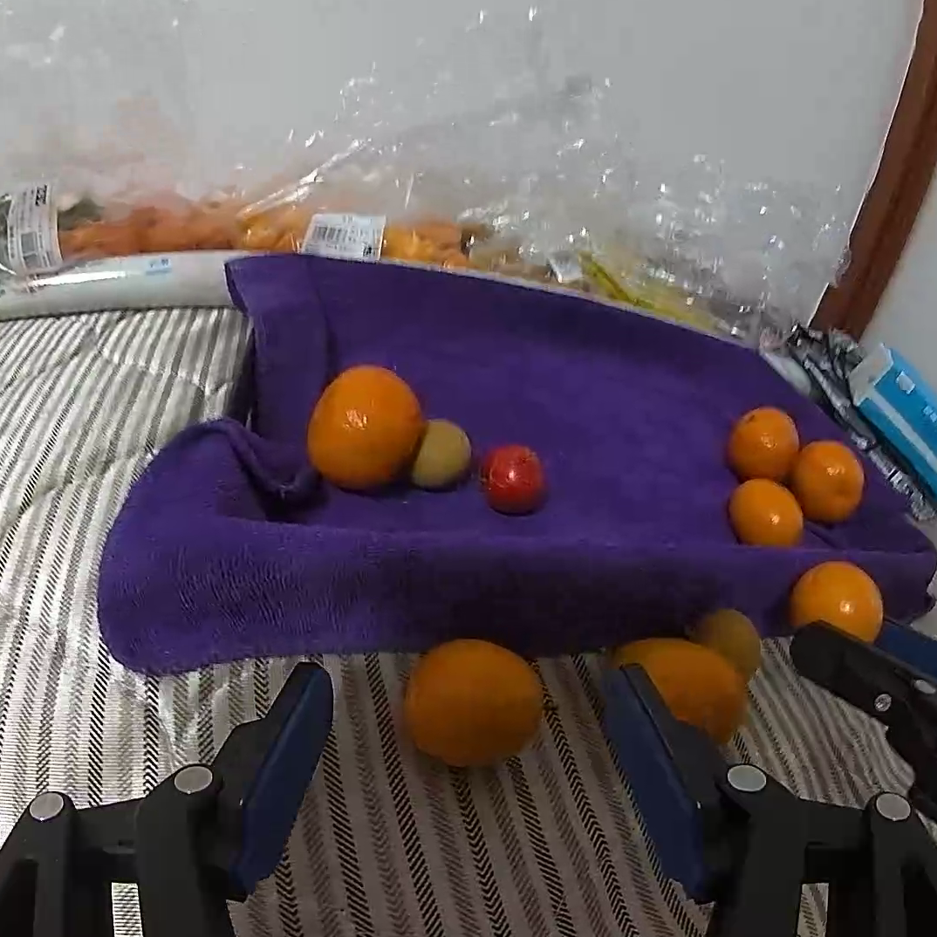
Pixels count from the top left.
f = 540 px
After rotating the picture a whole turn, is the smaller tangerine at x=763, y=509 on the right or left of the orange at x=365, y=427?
right
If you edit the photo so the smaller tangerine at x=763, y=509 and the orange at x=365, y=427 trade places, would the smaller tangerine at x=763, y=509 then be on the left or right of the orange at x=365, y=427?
left
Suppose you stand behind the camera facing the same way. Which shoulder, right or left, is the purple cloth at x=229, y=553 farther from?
right
